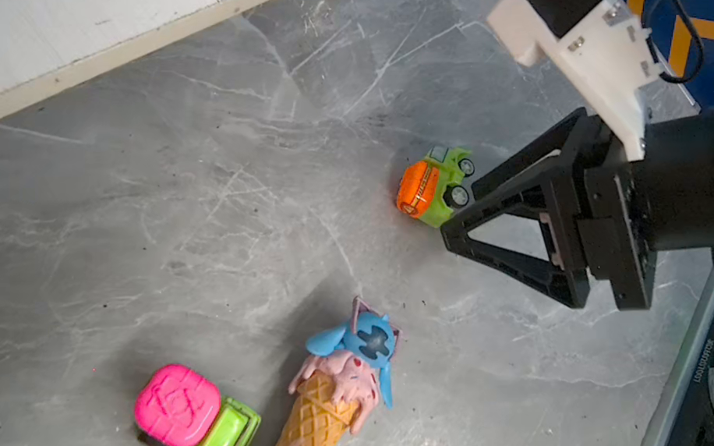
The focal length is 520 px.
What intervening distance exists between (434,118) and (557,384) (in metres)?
0.18

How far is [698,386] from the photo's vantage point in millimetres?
384

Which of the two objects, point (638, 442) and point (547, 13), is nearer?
point (547, 13)

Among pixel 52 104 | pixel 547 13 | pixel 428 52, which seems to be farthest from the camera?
pixel 428 52

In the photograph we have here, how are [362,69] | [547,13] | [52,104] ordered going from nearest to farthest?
[547,13] → [52,104] → [362,69]

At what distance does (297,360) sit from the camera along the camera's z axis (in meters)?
0.27

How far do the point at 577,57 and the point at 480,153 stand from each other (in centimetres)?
15.5

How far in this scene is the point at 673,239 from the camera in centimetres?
22.1

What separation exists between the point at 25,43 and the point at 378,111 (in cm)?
19.1

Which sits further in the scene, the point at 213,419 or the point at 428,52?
the point at 428,52

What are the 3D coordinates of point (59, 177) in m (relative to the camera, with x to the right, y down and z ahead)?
(-0.132, -0.020, 0.253)

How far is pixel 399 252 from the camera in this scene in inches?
12.38

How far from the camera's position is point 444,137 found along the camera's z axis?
353 millimetres

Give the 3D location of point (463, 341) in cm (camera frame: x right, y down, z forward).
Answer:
(6.6, 6.6, 31.6)

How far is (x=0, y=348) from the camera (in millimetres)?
229

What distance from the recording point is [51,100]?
0.855 ft

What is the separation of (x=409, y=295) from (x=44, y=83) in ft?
0.66

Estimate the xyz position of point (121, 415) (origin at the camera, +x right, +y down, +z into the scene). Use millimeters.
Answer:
(-96, 74, 239)

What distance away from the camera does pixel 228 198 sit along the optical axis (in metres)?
0.28

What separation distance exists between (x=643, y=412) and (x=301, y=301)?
26.1 cm

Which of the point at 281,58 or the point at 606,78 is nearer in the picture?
the point at 606,78

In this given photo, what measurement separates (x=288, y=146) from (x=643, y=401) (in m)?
0.30

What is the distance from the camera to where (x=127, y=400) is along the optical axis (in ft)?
0.79
